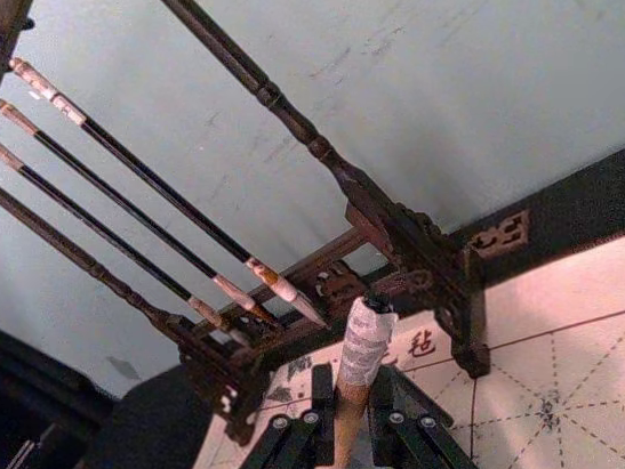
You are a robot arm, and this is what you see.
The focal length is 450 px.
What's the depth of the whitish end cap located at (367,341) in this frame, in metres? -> 0.142 m
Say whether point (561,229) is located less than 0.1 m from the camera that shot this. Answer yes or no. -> no
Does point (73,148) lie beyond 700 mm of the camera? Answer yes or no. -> no
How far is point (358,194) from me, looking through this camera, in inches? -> 10.4 in
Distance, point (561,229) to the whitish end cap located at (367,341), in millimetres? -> 224 mm
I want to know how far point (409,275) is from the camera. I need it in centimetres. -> 26.5 cm
